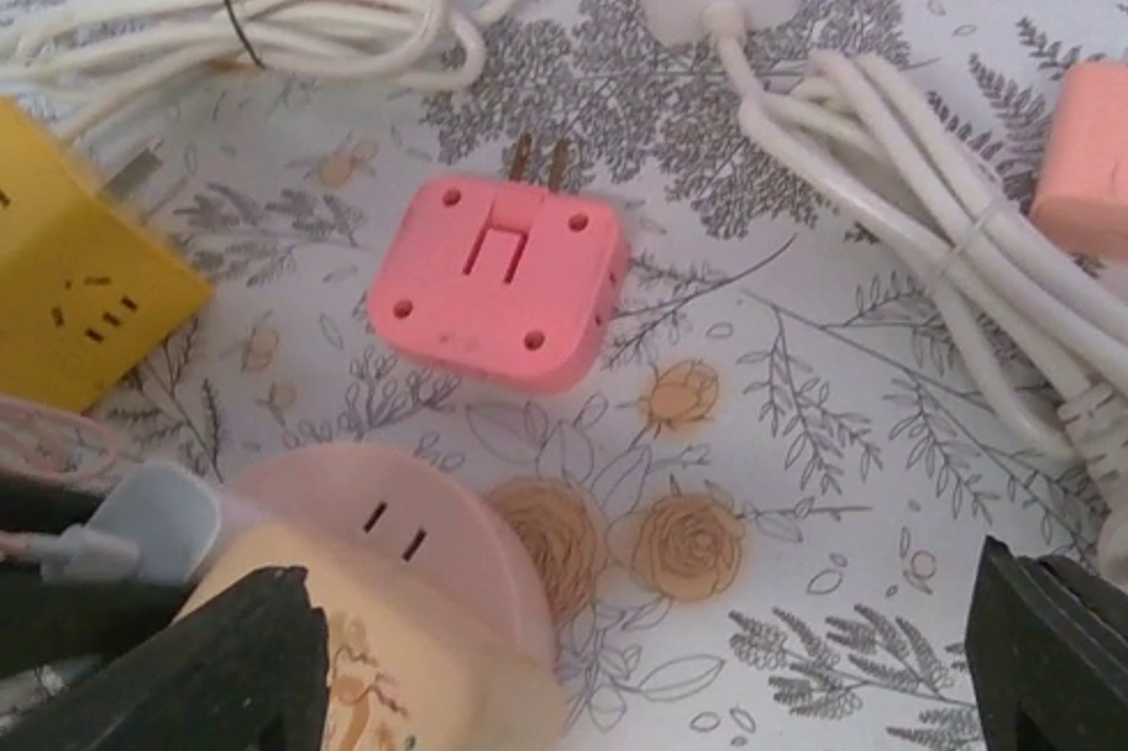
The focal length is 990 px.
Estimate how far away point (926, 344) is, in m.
0.257
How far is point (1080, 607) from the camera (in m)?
0.081
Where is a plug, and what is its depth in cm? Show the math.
Pixel: (502, 272)
Endpoints: (405, 216), (616, 301)
Span in the image = √((616 - 405)² + (301 - 216)²) = 227 px
Physical span ≈ 6.7 cm
Distance = focal length × physical span / span in the image = 990 × 6.7 / 227 = 29.2 cm
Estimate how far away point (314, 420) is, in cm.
28.0
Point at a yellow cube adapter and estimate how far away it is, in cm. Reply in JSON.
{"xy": [49, 291], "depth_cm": 25.9}
